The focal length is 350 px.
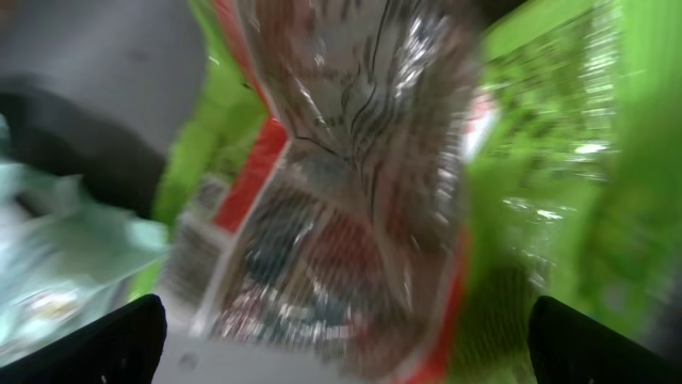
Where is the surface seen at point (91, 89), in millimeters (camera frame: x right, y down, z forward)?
(-87, -36, 119)

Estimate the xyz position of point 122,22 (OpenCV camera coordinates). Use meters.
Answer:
(-0.074, -0.057, 0.114)

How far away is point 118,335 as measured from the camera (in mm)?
72

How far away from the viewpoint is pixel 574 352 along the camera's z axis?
0.07 metres

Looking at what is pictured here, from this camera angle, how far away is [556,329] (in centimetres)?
7.7

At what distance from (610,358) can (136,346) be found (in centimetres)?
9.7

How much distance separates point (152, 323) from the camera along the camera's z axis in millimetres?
83

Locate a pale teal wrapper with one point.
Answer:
[53,245]

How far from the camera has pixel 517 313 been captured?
0.10 m

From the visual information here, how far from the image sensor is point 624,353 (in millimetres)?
63

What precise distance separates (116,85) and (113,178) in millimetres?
34

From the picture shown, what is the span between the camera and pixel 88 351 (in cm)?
6.5

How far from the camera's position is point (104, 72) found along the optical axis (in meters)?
0.12
